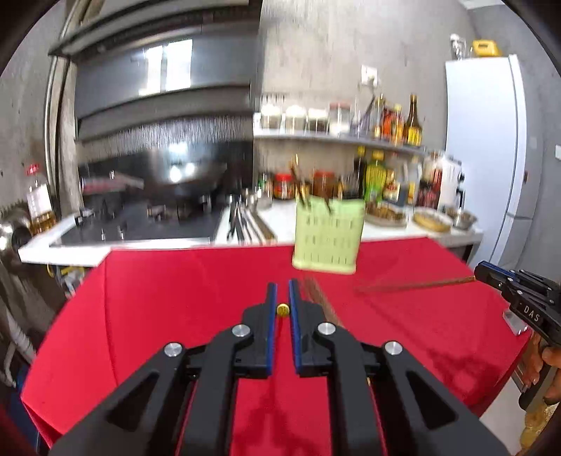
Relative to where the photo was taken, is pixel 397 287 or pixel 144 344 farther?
pixel 397 287

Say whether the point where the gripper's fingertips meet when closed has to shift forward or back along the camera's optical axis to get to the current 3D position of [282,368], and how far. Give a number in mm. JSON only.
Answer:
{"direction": "forward", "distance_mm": 111}

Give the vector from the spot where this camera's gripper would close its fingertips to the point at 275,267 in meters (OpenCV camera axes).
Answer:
(-0.009, 0.031, 0.320)

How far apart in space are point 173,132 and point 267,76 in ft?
1.477

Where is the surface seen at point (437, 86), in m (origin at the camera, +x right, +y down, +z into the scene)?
(0.887, -0.850, 0.745)

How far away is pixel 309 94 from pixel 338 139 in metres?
0.253

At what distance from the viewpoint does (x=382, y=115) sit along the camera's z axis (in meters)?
0.761

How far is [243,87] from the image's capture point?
2.266ft

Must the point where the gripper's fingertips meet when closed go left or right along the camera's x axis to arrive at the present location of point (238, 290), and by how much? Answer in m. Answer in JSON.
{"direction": "left", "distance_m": 0.075}

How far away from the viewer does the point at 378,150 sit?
0.869 meters

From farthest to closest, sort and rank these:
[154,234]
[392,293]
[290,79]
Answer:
[290,79] → [154,234] → [392,293]

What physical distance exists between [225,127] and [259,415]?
904mm

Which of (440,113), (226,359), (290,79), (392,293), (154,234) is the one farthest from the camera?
(440,113)

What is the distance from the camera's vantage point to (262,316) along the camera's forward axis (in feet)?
0.297

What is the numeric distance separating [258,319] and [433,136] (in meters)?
1.322

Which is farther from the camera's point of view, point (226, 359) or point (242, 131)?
point (242, 131)

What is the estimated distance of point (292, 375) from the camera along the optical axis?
0.231m

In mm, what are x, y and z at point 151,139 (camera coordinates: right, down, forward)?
(-556, -421, 743)

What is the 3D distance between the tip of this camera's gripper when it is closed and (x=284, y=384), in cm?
17.1

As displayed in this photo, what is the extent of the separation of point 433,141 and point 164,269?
4.450 feet

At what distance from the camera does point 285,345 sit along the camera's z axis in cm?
27.6

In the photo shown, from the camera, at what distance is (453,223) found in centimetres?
71.1

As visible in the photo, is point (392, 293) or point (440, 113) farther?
point (440, 113)

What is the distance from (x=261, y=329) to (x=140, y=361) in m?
0.268

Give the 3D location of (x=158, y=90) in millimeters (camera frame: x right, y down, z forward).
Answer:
(-485, -583, 612)

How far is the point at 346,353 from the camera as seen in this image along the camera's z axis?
64 millimetres

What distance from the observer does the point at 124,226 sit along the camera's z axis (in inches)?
21.46
